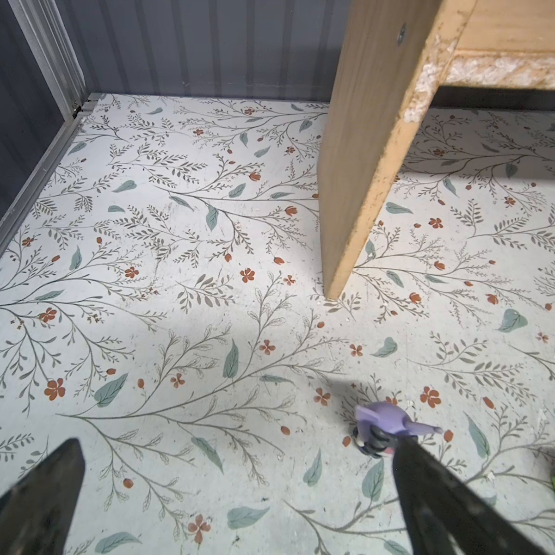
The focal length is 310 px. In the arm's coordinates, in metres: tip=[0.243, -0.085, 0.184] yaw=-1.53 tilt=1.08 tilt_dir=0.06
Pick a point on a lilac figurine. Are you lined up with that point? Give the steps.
Lilac figurine: at (381, 428)
Where the gripper would land, going straight down: (240, 490)
Gap right in the image ≈ 0.096 m
Gap up in the image ≈ 0.030 m
Image right, in the arm's axes = (cos(yaw), sin(yaw)) = (cos(-1.53), sin(-1.53)) = (0.041, -0.999)
Image up, in the arm's axes = (-sin(yaw), cos(yaw)) = (0.999, 0.041)
Move = gap right * image right + gap up * image up = 0.096 * (0.041, -0.999) + 0.030 * (0.999, 0.041) = (0.034, -0.095) m
Goal = tip + move = (0.243, -0.085) + (0.034, -0.095) = (0.277, -0.180) m
Length of the move = sqrt(0.034^2 + (-0.095)^2) = 0.101 m
Lined up (within 0.02 m)? 0.101 >= 0.02, so no
